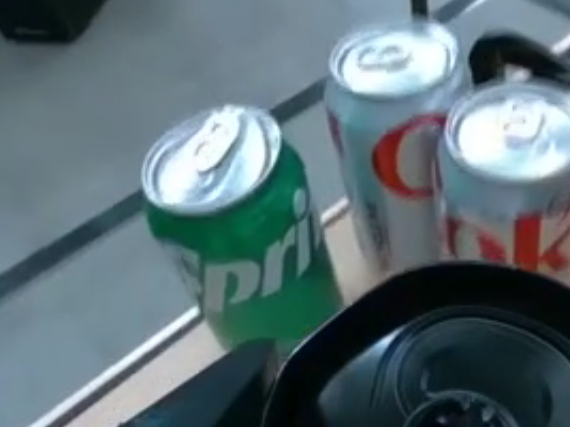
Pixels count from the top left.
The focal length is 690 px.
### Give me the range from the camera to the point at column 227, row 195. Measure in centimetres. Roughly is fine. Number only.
26

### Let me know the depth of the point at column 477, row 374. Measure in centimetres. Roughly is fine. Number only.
9

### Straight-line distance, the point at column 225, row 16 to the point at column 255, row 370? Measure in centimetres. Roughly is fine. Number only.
223

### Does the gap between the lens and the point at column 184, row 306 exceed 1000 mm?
yes

